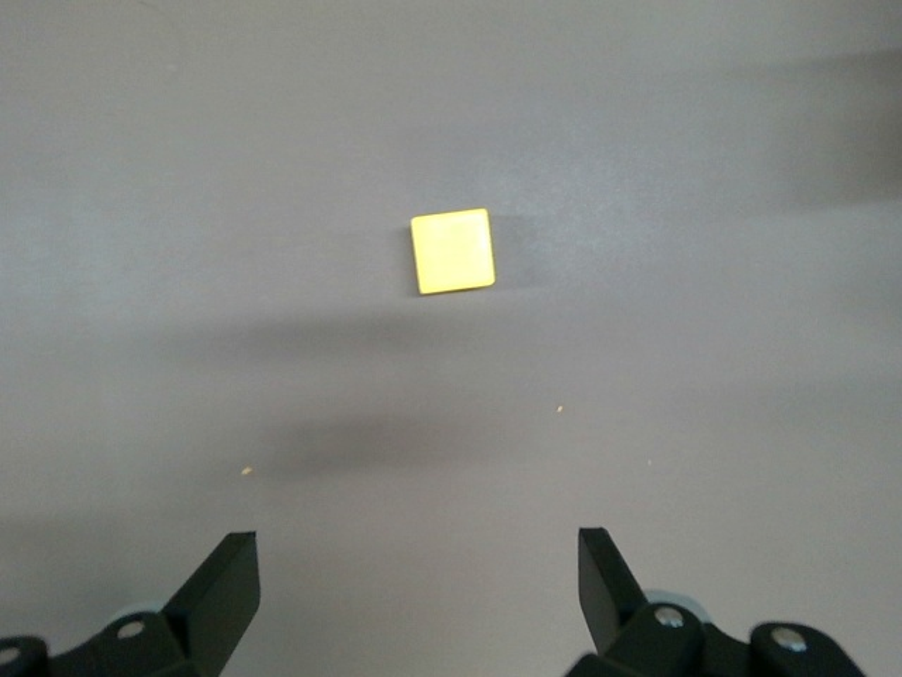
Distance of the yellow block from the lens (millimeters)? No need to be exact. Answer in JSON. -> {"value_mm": 352}
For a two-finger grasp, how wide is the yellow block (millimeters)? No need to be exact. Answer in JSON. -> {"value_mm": 54}
